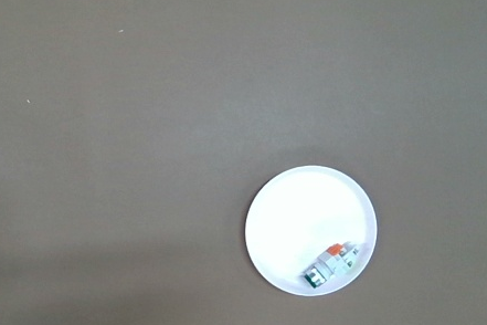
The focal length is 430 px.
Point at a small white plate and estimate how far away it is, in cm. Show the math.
Pixel: (309, 209)
Opposite edges: (245, 231), (376, 231)
Size in pixels = 376 - 245 = 131 px
Real size: about 18.6 cm
Distance = focal length * real size / size in pixels = 430 * 18.6 / 131 = 61.1 cm
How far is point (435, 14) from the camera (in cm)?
59.4
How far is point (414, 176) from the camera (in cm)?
61.1
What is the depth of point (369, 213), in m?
0.606
